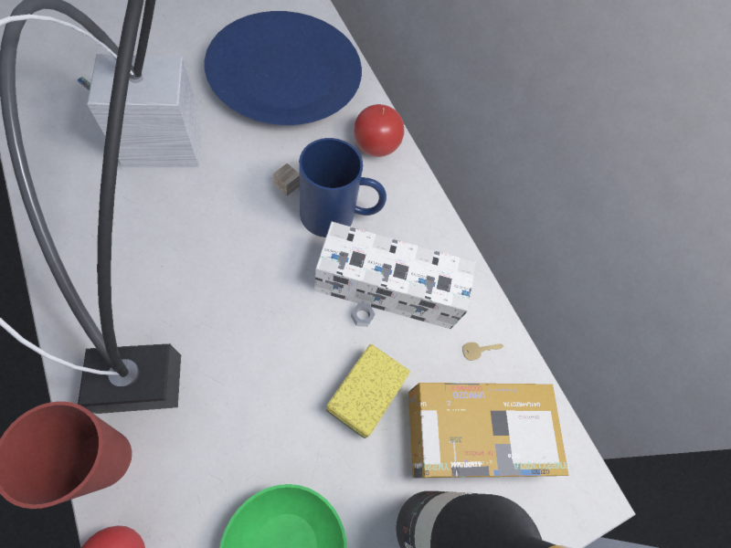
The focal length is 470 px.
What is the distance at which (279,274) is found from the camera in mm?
603

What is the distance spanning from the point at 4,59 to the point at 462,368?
0.561 meters

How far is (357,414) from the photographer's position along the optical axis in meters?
0.509

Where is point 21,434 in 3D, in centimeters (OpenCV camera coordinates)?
(-30.0, 14.0, 40.6)

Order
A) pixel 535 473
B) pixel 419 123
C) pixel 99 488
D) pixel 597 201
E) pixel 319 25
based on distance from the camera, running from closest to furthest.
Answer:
pixel 99 488
pixel 535 473
pixel 597 201
pixel 319 25
pixel 419 123

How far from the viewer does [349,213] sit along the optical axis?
23.57 inches

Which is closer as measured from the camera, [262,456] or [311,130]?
[262,456]

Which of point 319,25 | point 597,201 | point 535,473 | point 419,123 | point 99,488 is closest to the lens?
point 99,488

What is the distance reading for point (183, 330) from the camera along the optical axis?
0.559 meters

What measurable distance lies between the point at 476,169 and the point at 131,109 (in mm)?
646

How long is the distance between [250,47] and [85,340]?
0.507m

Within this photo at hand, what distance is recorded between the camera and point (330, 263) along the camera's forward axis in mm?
539

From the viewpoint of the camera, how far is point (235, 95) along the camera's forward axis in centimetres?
69.8

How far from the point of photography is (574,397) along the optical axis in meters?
0.912

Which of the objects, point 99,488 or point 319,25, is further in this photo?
point 319,25

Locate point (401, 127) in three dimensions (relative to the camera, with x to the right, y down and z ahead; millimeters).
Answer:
(51, -207, 657)

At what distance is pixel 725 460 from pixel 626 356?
1.110 m

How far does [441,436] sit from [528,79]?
56.6 cm

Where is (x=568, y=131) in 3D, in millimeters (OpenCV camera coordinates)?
(304, -212, 696)

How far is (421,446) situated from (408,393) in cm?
8.0

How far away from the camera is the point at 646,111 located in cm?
57.3

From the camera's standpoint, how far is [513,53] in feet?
2.449

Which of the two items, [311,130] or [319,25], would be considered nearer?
[311,130]
